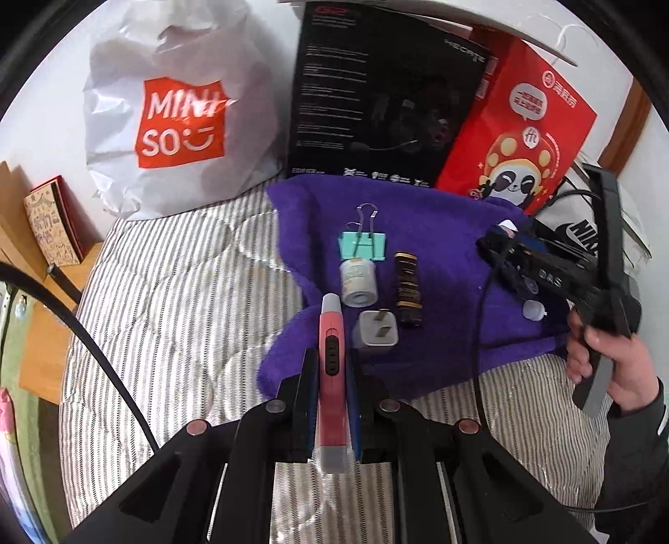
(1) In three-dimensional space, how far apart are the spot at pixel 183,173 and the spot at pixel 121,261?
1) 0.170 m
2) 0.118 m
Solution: 2
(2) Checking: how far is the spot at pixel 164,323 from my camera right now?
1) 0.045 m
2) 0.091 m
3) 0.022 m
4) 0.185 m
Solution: 4
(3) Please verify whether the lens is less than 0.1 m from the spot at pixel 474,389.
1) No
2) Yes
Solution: 1
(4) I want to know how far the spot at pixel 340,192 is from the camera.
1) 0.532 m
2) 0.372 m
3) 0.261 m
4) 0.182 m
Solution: 3
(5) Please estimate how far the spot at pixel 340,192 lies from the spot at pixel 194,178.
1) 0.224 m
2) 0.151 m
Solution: 2
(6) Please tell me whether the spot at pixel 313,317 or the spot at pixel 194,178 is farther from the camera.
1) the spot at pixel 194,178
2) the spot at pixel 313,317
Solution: 1
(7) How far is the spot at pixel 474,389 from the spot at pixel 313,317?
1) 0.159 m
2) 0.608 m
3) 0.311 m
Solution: 1
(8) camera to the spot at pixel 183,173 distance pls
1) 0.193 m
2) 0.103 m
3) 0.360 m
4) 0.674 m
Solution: 1
